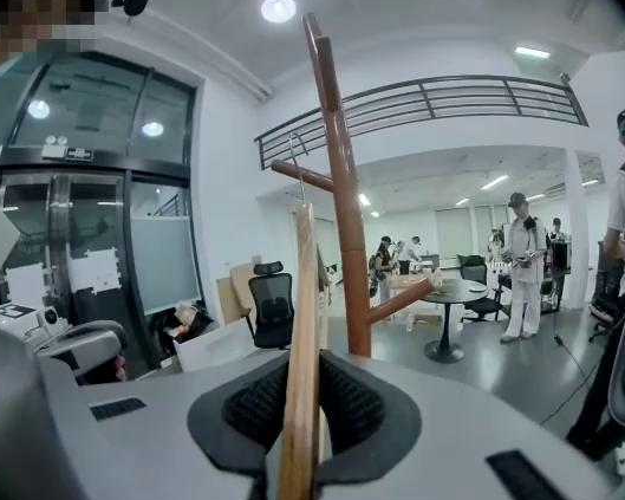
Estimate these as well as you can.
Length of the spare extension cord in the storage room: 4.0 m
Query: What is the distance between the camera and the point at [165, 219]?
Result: 2.18 meters
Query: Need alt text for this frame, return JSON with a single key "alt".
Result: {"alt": "Wide-angle gripper view of a wooden hanger and a brown coat stand in a bright open workspace with people in the background"}
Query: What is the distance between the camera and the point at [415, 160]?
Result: 2.42 meters
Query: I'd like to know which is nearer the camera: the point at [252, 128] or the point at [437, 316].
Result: the point at [437, 316]
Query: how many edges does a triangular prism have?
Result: Nine edges
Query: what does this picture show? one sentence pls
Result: It shows a gripper's view of a wooden hanger by a brown coat stand in a busy indoor workspace.
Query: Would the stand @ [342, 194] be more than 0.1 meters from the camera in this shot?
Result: yes
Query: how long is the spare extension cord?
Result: The spare extension cord is 4.0 m long.
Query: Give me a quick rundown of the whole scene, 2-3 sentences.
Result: A gripper is in the foreground at a brown coat stand, with a wooden hanger between its black pads. Behind it is a large white room with office chairs, a round table and several people standing around. There are dark-framed glass doors on the left and a railed upper level above.
